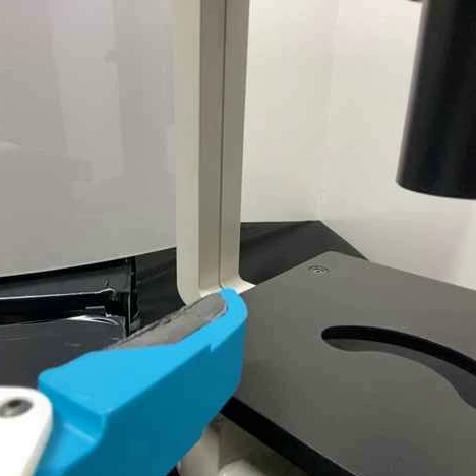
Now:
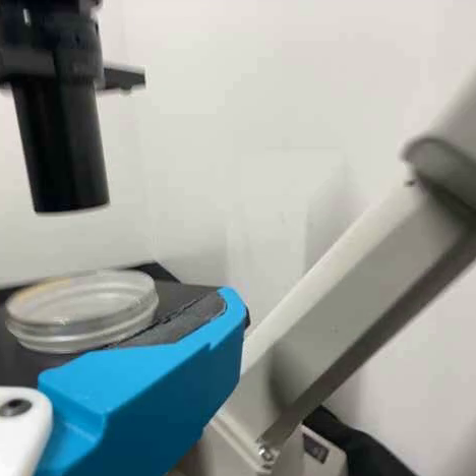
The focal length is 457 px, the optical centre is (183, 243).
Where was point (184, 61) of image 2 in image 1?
out of view
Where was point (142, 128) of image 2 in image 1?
[343, 71]
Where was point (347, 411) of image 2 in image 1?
out of view
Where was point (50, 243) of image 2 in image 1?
hidden
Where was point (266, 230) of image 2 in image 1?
out of view
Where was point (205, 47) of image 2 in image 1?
out of view
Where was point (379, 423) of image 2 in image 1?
out of view
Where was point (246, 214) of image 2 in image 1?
out of view
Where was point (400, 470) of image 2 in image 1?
out of view
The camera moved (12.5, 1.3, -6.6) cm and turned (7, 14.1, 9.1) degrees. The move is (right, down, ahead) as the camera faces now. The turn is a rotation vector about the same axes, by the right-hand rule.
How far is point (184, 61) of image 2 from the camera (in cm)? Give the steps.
Same point in image 1: out of view, so can't triangulate
Depth by eye ~ 70.7 cm
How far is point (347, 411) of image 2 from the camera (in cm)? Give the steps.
Same point in image 1: out of view, so can't triangulate
Depth by eye ~ 44.3 cm
